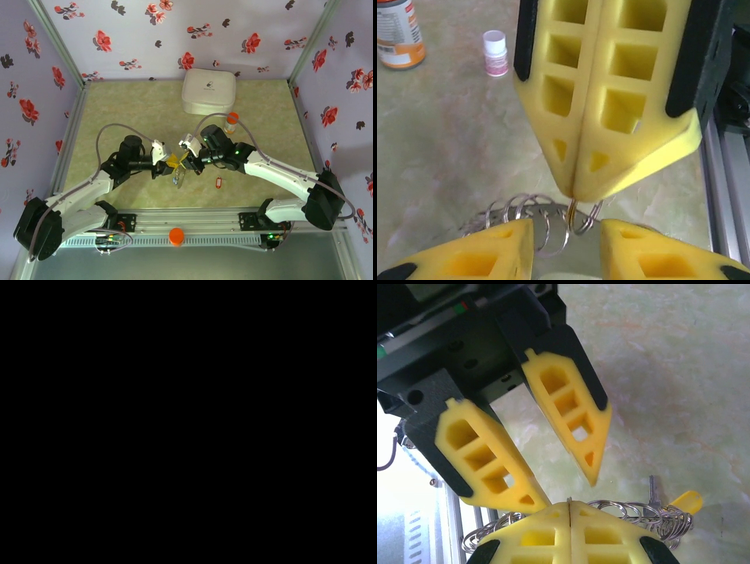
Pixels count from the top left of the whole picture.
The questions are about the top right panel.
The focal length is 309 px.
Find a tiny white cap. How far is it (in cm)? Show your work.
Location: (494, 41)
Opposite edges: (493, 30), (496, 54)
Apparent size = √((496 − 493)² + (54 − 30)²) = 24 px
Real size ≈ 2.8 cm
Depth = focal length × real size / apparent size = 309 × 2.8 / 24 = 36.0 cm
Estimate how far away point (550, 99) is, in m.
0.09
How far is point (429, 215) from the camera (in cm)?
25.8
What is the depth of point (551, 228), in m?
0.26
